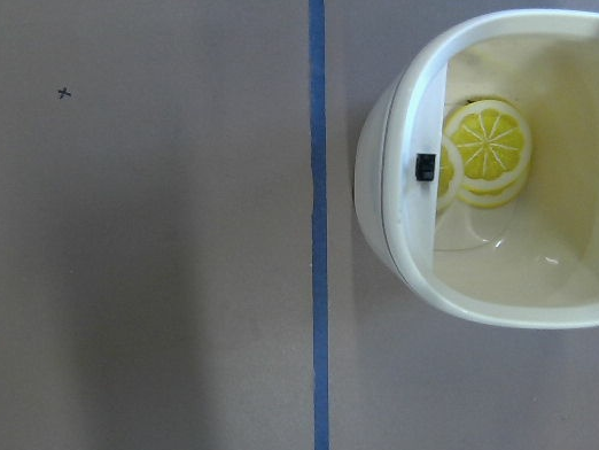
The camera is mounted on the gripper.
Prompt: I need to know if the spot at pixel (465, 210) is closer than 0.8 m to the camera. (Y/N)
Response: Y.

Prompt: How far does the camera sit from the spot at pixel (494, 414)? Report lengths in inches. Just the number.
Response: 14.7

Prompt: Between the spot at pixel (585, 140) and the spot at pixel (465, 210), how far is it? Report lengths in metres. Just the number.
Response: 0.085

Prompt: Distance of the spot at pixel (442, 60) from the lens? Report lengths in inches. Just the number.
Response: 8.8

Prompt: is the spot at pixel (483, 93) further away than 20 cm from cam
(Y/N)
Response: Y.

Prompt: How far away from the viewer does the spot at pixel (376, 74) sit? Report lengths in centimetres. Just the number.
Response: 35.3

